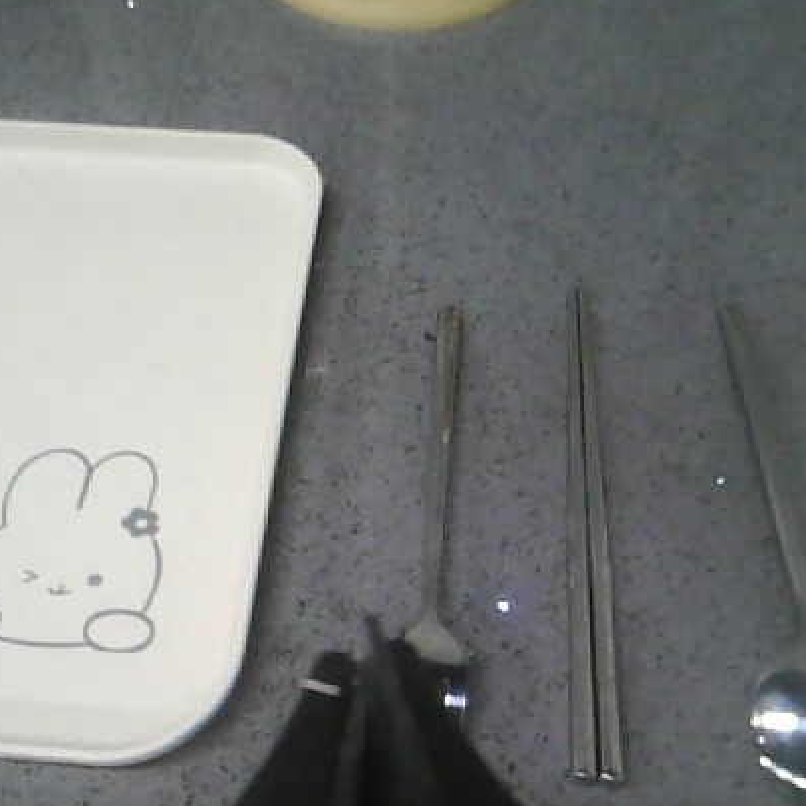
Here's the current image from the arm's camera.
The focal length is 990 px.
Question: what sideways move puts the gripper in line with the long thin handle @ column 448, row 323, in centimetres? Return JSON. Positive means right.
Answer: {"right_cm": 3.1}

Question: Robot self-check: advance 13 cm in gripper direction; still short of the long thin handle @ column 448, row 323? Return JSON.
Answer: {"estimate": true}

